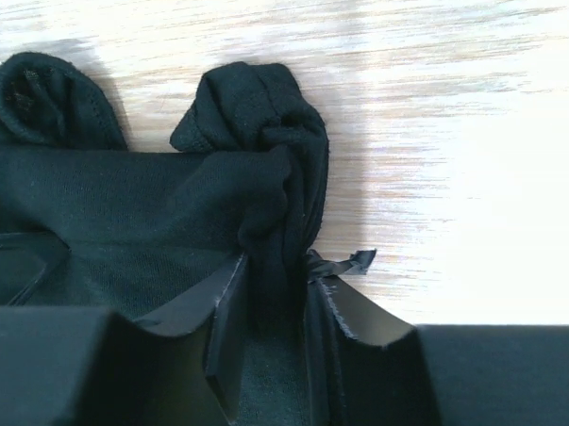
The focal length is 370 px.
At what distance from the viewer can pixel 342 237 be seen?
0.145m

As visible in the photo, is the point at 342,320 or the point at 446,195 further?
the point at 446,195

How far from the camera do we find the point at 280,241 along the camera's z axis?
132mm

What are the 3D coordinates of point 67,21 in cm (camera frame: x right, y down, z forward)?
(-9.1, -8.1, 15.3)

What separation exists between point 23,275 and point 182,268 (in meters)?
0.065

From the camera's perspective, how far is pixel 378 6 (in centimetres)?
12.3

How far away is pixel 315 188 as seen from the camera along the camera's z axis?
135 millimetres

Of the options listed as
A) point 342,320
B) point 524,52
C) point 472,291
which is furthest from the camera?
point 472,291

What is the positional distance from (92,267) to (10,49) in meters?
0.105

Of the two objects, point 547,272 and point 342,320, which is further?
point 547,272

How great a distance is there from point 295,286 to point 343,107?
67 mm

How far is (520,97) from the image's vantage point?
11.8cm

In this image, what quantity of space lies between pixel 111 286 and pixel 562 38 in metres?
0.186

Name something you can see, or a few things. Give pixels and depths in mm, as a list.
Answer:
- rolled strap (252, 107): 130 mm

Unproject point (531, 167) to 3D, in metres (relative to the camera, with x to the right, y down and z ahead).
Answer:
(0.082, -0.015, 0.122)

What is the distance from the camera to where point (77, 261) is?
160 millimetres

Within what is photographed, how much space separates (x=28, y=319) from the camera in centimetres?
3.3

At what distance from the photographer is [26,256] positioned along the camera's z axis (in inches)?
5.78
